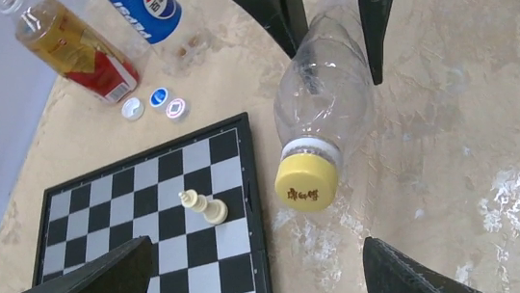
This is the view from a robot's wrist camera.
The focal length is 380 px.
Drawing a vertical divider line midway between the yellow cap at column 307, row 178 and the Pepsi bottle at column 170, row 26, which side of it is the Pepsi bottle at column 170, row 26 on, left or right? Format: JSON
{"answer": "left"}
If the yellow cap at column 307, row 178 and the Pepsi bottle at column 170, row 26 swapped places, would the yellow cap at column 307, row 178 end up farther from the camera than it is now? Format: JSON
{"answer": "yes"}
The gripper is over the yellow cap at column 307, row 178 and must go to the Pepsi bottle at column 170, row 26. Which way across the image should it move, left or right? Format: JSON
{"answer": "left"}
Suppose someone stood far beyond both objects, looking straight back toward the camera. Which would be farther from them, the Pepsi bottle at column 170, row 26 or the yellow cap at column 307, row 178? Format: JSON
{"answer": "the yellow cap"}
